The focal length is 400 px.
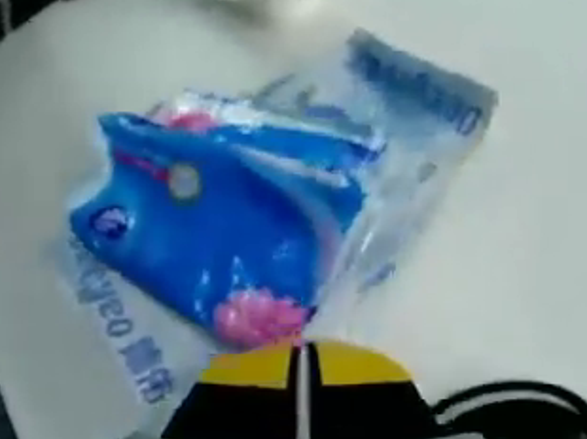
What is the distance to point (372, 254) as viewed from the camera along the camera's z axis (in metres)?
0.158

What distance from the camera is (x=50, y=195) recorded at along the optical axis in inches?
8.74

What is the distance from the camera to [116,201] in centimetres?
17.9

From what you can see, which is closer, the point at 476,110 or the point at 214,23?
the point at 476,110

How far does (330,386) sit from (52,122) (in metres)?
0.279

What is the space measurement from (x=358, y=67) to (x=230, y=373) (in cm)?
17.6

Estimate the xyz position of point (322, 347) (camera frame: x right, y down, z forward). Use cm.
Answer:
(0.8, 3.5, 10.6)

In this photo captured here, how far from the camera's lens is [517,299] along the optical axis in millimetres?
147

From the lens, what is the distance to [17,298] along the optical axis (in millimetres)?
189

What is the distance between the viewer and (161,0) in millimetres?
316

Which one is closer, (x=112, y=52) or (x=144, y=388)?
(x=144, y=388)

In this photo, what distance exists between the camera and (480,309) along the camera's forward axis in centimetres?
14.9

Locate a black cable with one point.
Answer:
(555,434)

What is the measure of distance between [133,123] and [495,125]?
0.180m

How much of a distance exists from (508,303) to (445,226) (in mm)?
45

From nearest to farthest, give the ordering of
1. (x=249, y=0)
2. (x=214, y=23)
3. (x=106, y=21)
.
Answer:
(x=249, y=0) → (x=214, y=23) → (x=106, y=21)

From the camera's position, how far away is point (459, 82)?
16.7 cm

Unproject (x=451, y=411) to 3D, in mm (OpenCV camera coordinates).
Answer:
(58, 73, 131)
